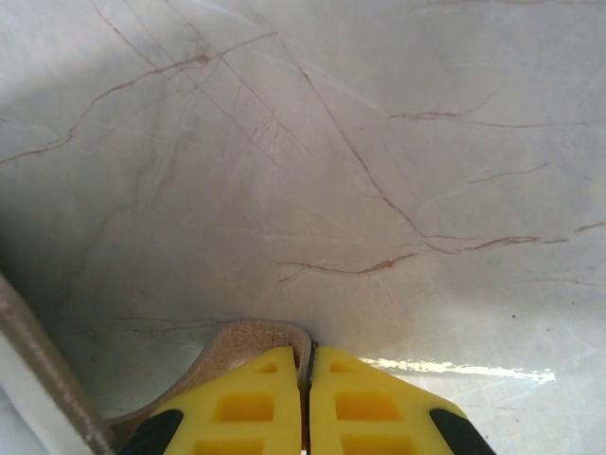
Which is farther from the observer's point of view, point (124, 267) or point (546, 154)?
point (124, 267)

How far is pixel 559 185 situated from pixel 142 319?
10.2 cm

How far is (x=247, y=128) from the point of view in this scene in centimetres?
7.1

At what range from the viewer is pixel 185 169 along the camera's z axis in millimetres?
78

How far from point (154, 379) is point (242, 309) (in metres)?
0.045

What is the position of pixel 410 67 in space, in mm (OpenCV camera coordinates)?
(19, -27, 61)

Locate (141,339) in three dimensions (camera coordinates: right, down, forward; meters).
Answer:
(-0.045, 0.032, 0.106)

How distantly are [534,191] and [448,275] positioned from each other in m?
0.023

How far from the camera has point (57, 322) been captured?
11.0 cm

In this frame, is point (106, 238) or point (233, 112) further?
point (106, 238)

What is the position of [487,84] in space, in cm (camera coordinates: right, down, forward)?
(3.1, -2.3, 6.0)

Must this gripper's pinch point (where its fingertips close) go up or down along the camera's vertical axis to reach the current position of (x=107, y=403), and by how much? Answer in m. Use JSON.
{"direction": "down", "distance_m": 0.025}

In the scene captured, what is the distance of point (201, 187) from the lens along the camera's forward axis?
0.260ft

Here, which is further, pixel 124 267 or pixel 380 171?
pixel 124 267

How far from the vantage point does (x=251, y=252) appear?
3.34 inches

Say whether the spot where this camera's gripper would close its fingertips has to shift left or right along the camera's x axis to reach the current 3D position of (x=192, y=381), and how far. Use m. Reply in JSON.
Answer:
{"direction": "left", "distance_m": 0.028}

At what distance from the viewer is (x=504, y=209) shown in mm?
69

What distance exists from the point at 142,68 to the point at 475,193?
0.219ft

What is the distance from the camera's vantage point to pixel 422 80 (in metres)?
0.062

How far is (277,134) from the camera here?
71 millimetres

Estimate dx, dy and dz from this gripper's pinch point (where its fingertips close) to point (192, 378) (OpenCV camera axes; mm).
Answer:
(-28, 3, 1)

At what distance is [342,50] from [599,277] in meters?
0.065

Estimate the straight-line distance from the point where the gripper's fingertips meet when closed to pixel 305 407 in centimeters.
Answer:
2.7

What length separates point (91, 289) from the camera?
0.331 ft

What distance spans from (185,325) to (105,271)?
0.025 m
